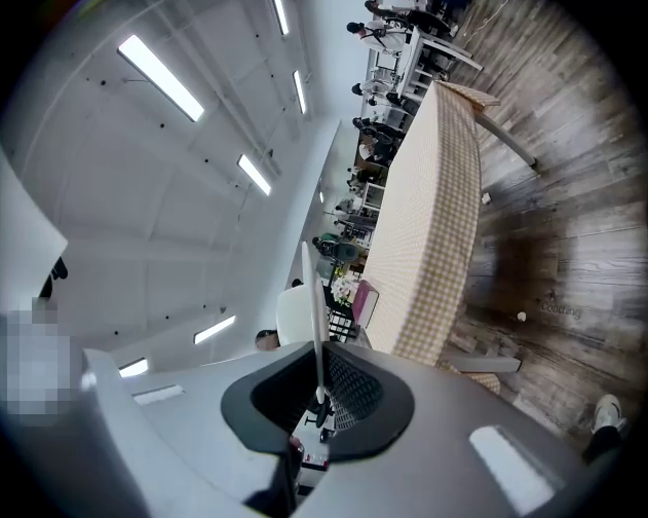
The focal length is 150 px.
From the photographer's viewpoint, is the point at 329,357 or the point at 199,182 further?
the point at 199,182

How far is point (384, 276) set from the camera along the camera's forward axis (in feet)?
2.067

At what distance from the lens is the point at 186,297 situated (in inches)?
96.02

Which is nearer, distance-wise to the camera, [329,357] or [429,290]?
[329,357]

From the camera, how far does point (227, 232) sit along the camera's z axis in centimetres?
316.8

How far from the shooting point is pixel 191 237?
7.535 ft

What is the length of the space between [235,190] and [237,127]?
50.96 inches

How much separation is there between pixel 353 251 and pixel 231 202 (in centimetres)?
279.3

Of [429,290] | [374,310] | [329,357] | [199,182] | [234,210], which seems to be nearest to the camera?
[329,357]

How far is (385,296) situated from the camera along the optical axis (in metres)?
0.552

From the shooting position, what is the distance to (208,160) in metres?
2.055

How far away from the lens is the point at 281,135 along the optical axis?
11.030ft

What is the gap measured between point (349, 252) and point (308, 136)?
3.951m

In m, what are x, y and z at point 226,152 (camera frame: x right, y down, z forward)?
(-1.837, -2.025, 2.306)

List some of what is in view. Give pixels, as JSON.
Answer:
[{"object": "checked table", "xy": [431, 222]}, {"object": "edge-on white plate", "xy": [313, 305]}]

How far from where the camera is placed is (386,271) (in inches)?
24.70

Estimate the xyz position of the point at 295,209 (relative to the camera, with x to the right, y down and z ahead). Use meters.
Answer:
(-0.782, -1.362, 4.073)

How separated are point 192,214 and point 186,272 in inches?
43.66
